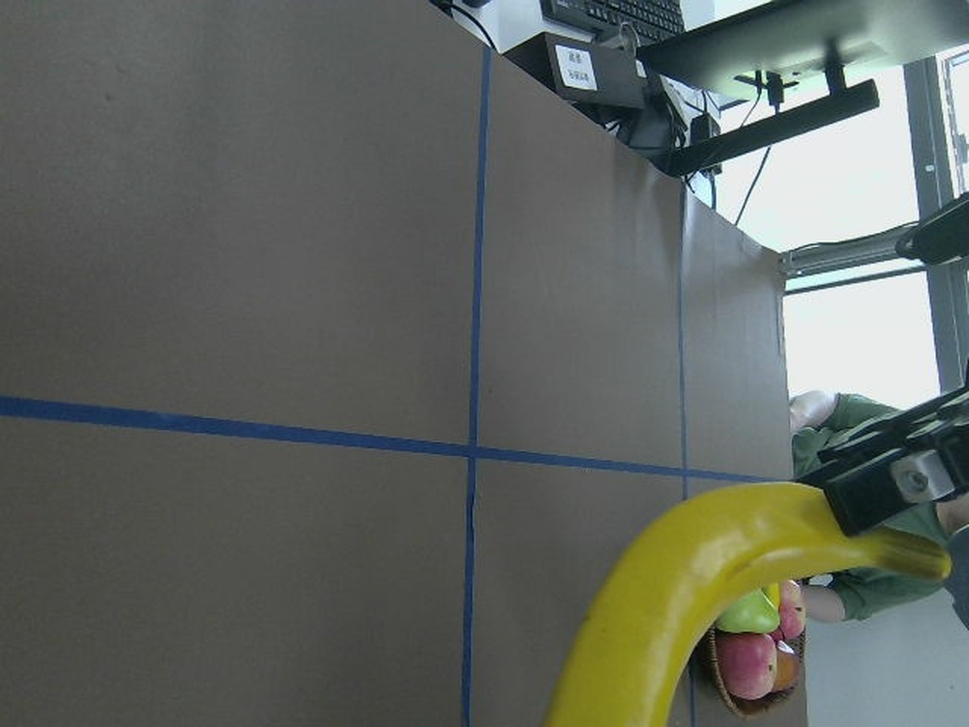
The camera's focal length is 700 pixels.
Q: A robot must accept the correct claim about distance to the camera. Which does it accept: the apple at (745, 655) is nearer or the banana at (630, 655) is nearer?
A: the banana is nearer
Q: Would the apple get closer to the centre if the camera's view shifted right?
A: yes
